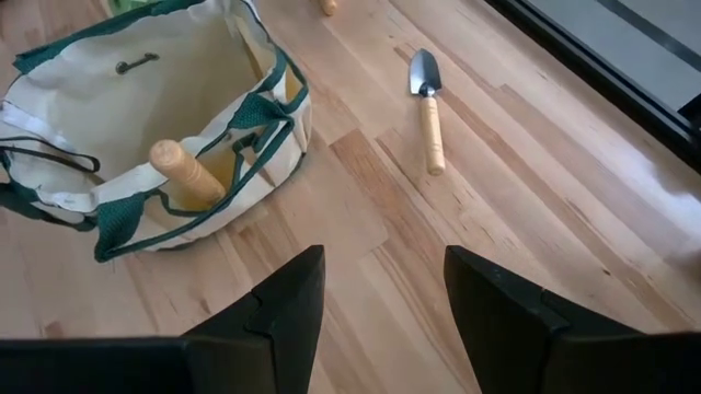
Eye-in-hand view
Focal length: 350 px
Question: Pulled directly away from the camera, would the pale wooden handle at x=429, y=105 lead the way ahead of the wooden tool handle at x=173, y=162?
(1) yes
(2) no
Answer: 1

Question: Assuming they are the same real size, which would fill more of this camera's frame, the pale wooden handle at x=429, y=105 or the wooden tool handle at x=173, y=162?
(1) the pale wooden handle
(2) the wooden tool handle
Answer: 2

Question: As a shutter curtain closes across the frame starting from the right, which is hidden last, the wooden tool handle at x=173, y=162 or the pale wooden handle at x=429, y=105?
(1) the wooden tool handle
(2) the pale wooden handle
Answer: 1

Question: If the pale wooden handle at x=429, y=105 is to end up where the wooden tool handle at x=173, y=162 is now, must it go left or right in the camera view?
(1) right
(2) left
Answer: 2

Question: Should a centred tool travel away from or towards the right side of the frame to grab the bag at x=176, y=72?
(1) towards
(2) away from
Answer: 2

